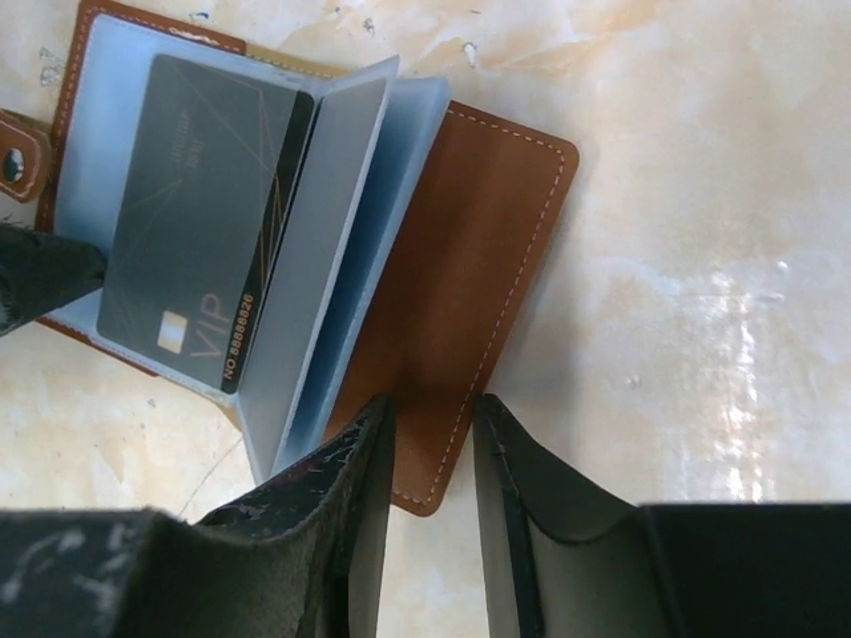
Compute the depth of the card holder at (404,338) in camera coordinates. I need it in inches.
6 inches
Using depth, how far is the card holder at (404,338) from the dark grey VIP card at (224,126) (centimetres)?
8 centimetres
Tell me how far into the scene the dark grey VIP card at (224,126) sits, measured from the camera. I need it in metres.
0.16 metres
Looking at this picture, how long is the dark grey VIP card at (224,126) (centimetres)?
8 centimetres
